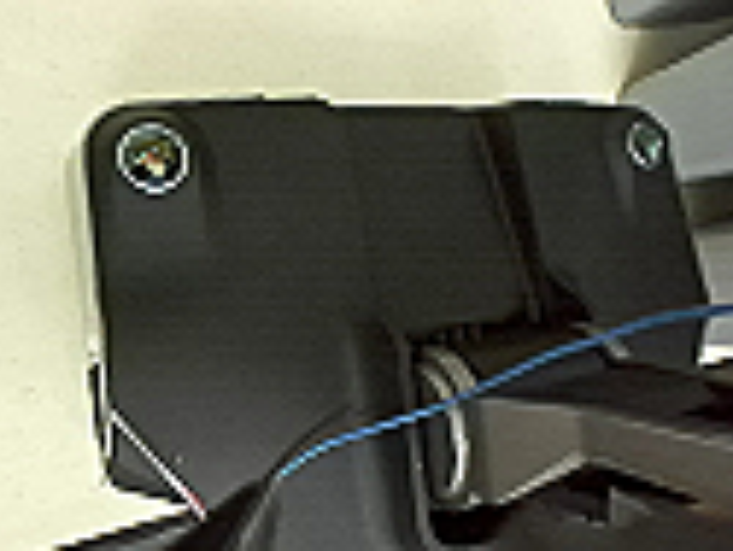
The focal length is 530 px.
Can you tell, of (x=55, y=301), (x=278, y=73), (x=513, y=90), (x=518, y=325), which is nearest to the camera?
(x=518, y=325)

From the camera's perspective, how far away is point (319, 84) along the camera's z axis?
2.558 ft

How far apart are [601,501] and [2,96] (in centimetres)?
73.8

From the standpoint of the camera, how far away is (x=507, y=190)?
57.6cm

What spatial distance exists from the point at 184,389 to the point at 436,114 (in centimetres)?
39.0

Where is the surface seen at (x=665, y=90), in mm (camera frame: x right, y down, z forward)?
(507, -314, 914)

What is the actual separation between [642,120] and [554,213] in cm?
17.8

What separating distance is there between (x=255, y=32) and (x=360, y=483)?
0.619 meters

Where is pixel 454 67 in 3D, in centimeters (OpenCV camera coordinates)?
(14.3, -34.1, 87.4)

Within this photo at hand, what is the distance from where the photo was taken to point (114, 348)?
1.324 feet

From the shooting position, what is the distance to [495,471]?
0.365 m

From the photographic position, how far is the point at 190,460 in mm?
407

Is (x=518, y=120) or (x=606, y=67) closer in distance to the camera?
(x=518, y=120)

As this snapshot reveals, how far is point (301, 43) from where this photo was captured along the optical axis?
2.537 ft

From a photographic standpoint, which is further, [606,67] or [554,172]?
[606,67]

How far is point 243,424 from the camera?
0.419 m

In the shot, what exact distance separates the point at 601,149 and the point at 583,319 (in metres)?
0.201

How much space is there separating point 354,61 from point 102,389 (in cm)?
60.5

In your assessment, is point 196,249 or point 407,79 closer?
point 196,249

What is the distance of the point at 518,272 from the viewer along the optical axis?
56.5 cm

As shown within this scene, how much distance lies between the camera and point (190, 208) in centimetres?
43.5

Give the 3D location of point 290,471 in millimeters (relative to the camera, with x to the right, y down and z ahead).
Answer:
(-60, 154, 418)

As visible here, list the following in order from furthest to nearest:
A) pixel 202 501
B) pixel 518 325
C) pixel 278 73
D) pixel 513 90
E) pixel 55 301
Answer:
pixel 513 90
pixel 278 73
pixel 55 301
pixel 518 325
pixel 202 501
